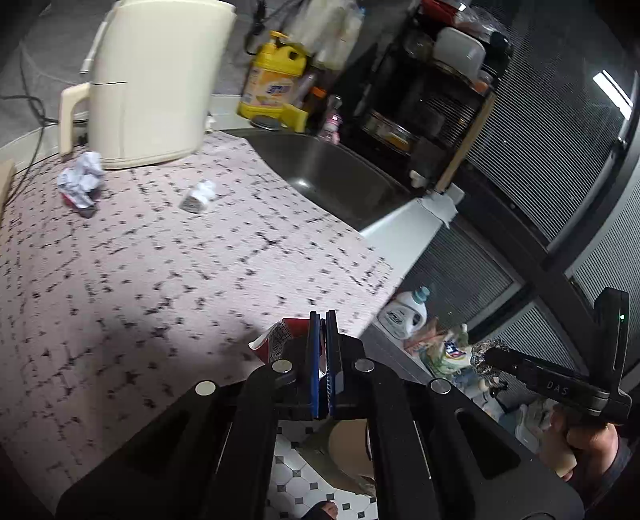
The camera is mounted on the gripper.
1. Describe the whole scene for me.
A black two-jawed gripper reaches over a pale, dark-flecked counter with a few crumpled wrappers on it. Behind the counter are a cream appliance, a yellow jug and a sink beside a rack of kitchen items. More bottles stand lower down on the right, near dark textured panels, and part of a hand shows at the edge.
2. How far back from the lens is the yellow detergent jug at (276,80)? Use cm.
50.0
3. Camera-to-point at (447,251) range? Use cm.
81.9
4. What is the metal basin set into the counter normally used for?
It is normally used for washing dishes, food or hands.
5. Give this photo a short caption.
Gripper over a messy kitchen counter
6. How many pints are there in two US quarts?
There are four US pints in two US quarts.
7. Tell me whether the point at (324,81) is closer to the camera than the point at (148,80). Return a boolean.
false
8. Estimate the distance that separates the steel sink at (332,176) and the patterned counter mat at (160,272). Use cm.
54.8
